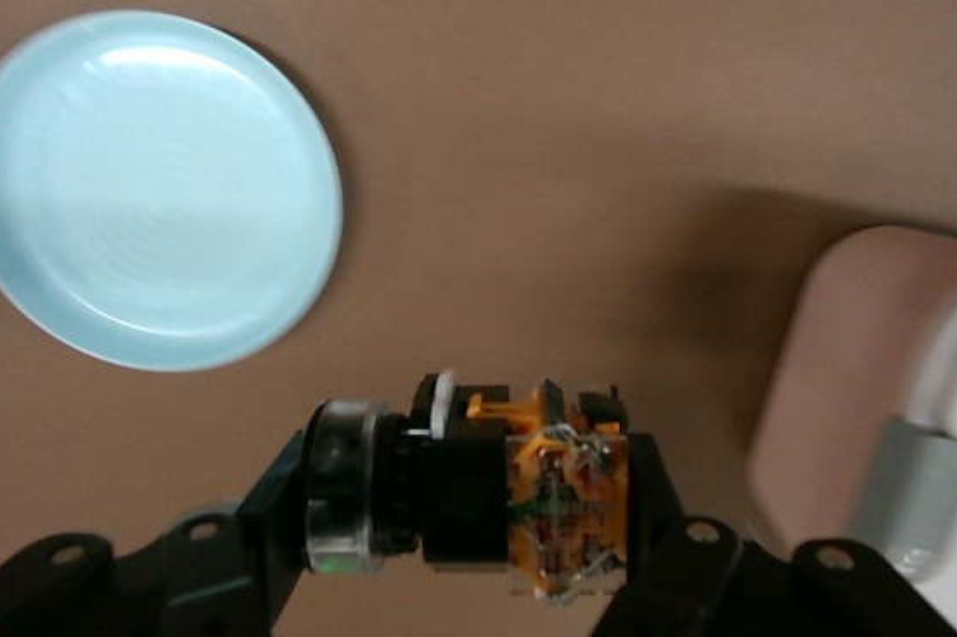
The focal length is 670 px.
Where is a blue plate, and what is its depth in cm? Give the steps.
Location: (144, 189)
Edge pixels: (72, 345), (227, 36)
Size in pixels = √((227 - 72)² + (345 - 36)²) = 346 px
True size ≈ 18.5 cm
Depth = focal length × true size / size in pixels = 670 × 18.5 / 346 = 35.8 cm
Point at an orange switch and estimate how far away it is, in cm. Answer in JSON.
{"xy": [551, 499], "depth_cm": 13.0}
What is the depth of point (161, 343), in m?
0.363
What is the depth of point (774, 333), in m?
0.407
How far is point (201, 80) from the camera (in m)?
0.339
